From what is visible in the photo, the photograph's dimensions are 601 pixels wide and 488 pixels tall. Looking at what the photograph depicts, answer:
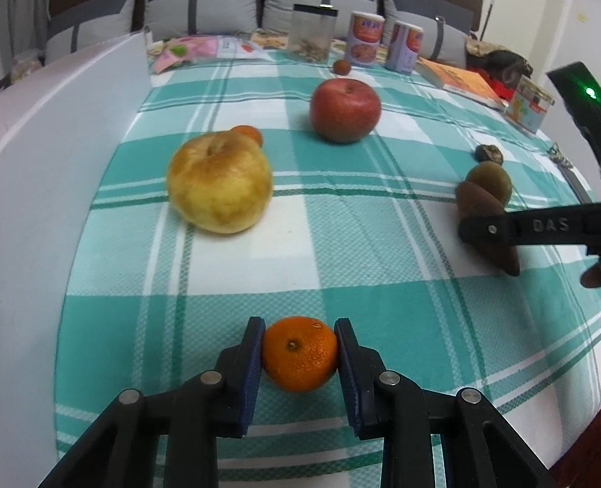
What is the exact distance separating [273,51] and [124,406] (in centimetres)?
60.5

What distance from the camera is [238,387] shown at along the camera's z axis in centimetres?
7.1

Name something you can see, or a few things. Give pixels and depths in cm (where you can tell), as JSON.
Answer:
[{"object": "yellow apple", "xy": [220, 183], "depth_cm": 13.8}, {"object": "small box", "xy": [529, 101]}, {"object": "white board", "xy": [10, 210]}, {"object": "clear jar", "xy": [312, 34]}, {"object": "tangerine", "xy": [299, 353], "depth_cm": 9.7}, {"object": "red apple", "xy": [344, 105], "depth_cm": 21.7}]

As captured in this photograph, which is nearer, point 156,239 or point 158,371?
point 158,371

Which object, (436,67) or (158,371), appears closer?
(158,371)

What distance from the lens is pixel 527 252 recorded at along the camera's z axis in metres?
0.196

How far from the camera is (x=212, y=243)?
167 millimetres

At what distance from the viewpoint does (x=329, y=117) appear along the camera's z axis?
22.4 centimetres

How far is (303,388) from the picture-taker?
97 mm

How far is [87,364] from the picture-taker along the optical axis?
108 millimetres

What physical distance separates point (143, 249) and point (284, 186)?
11.1cm

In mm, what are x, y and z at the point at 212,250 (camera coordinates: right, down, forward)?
(-54, 4, 164)

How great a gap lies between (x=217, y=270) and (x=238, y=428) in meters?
0.106

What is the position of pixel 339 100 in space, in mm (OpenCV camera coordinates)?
(34, -126, 216)

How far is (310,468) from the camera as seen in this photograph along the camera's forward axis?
0.311 ft

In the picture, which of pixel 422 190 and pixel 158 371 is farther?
pixel 422 190

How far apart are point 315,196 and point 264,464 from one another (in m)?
0.174

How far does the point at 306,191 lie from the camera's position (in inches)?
8.02
